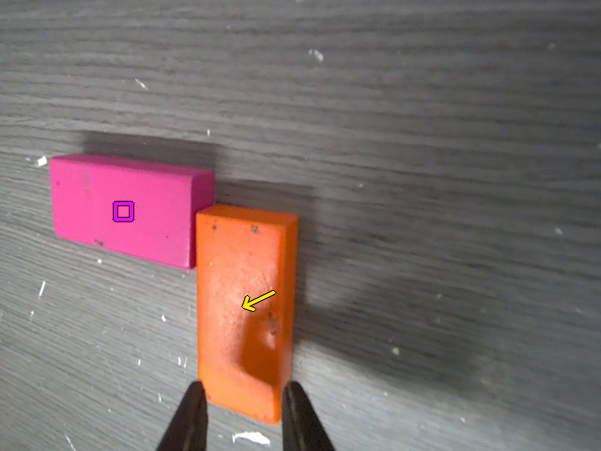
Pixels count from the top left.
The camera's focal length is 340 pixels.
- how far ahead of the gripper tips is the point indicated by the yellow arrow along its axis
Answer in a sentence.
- Measured along the approach axis, the fingertips are short of the point indicated by the yellow arrow by 1.4 cm.
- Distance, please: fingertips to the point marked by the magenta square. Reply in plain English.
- Distance from the fingertips to the point marked by the magenta square: 6.6 cm.
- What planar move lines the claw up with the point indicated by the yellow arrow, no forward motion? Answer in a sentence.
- To point right at the point indicated by the yellow arrow, I need to shift 0.3 cm to the left and 1.8 cm up.
